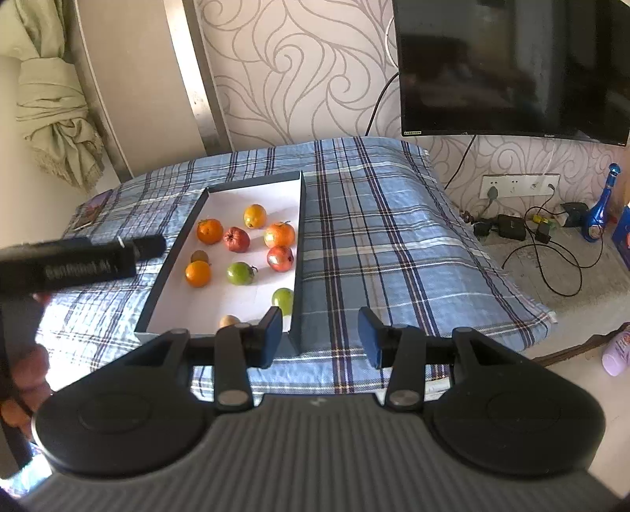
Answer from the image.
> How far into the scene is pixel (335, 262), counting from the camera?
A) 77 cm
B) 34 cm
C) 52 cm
B)
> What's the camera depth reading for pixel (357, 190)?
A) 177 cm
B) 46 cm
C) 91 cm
B)
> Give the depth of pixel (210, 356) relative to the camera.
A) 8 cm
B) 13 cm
A)
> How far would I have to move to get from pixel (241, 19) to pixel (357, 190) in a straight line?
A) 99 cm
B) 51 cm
B)
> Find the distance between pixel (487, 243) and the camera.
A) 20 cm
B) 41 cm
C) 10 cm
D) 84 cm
D)
